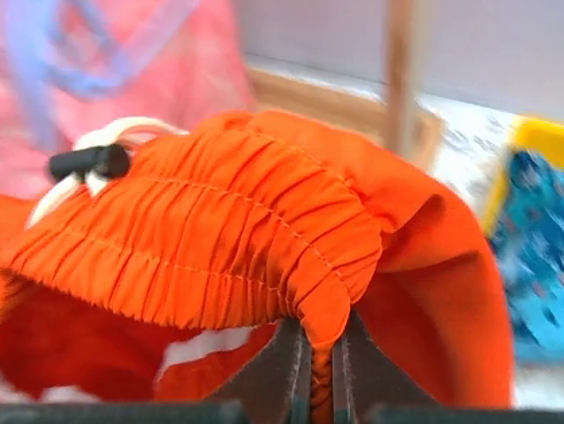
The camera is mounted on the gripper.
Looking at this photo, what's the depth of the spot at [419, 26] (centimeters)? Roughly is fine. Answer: Roughly 34 cm.
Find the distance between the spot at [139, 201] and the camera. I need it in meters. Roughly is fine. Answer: Roughly 0.13 m.
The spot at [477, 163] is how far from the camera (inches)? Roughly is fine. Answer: Roughly 25 in.
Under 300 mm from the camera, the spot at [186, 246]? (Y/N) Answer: Y.
